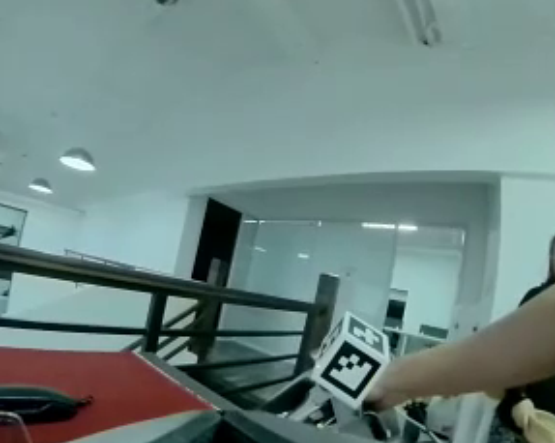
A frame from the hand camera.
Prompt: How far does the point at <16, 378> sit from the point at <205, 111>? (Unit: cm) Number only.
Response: 411.1

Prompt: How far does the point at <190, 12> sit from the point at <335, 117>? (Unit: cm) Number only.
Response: 188.4

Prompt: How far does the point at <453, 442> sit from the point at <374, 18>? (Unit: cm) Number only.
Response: 364.5

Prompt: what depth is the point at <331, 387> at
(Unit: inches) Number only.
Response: 11.7

